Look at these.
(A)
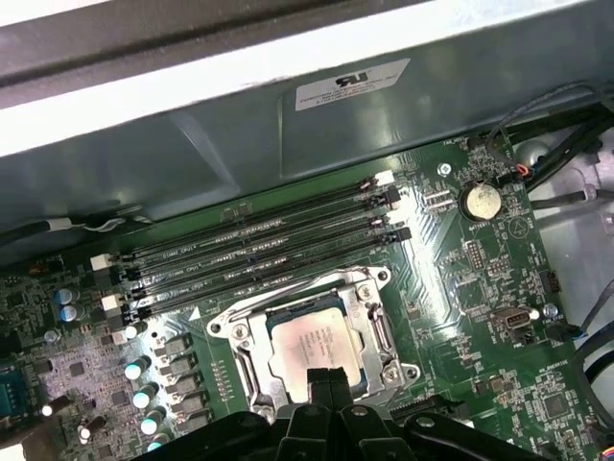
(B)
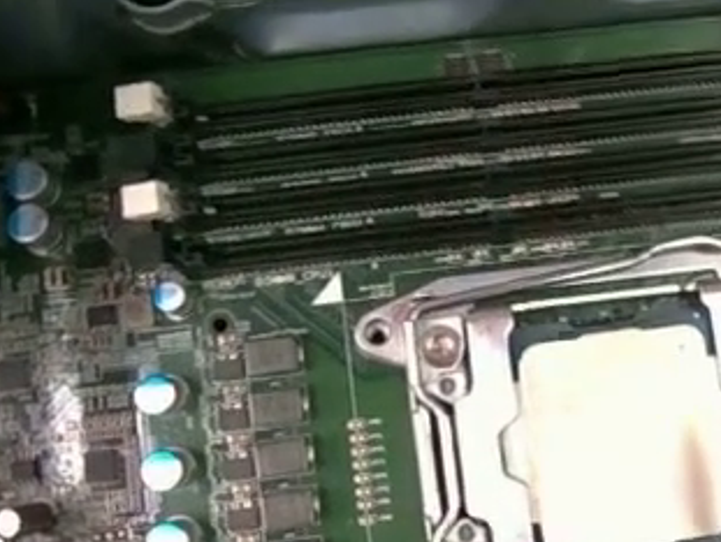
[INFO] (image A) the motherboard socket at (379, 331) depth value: 0.20 m.
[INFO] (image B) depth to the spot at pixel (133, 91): 0.19 m.
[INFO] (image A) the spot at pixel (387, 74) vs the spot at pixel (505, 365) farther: The spot at pixel (505, 365).
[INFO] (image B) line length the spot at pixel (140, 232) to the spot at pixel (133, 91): 0.03 m.
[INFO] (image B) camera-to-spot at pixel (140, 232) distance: 0.18 m.
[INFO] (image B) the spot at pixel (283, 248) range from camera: 0.19 m.
